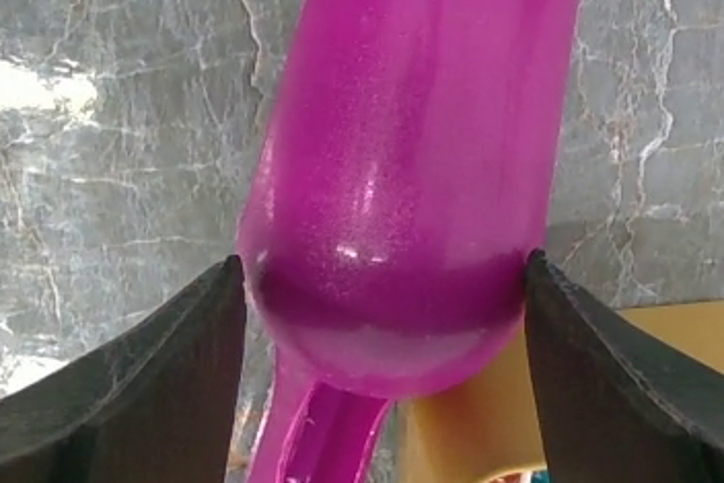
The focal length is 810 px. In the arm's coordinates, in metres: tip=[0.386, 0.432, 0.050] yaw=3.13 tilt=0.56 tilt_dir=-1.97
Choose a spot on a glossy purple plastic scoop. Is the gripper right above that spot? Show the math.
Glossy purple plastic scoop: at (391, 227)
Where the gripper would land: (385, 290)
Error right in the picture ≈ 0.000 m
Error up in the picture ≈ 0.016 m
Picture right, in the arm's axes = (cos(yaw), sin(yaw)) = (cos(3.13), sin(3.13)) = (-1.000, 0.012)
Picture up, in the arm's axes = (-sin(yaw), cos(yaw)) = (-0.012, -1.000)
Move = error right * picture right + error up * picture up = 0.000 * (-1.000, 0.012) + 0.016 * (-0.012, -1.000) = (0.000, -0.016) m
Goal = tip + move = (0.386, 0.432) + (0.000, -0.016) = (0.386, 0.416) m
Distance to move = sqrt(0.000^2 + (-0.016)^2) = 0.016 m
Lined up (within 0.02 m)? 0.016 < 0.02, so yes
